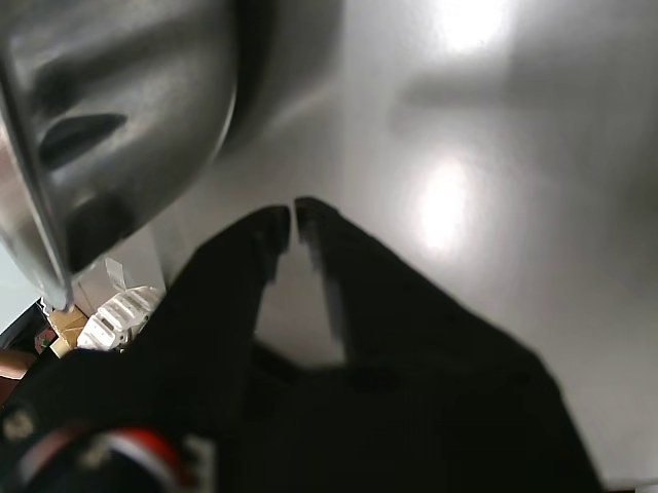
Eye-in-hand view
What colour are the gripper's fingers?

Black

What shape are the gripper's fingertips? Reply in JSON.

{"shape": "tapered"}

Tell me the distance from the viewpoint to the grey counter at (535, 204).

13.2 centimeters

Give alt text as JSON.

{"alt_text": "A gripper over a shiny surface, with a metal object at the upper left"}

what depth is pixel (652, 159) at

9.6 centimeters

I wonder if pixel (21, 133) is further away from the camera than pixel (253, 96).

nope

